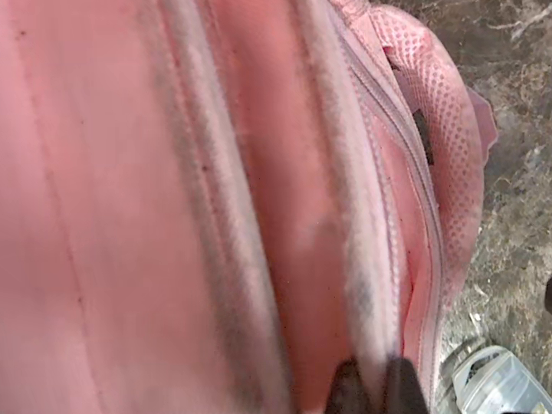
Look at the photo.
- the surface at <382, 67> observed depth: 0.209 m
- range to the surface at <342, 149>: 0.093 m
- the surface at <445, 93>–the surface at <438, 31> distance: 0.076 m
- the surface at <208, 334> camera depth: 0.107 m
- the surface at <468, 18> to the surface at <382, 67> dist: 0.108 m
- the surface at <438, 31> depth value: 0.274 m
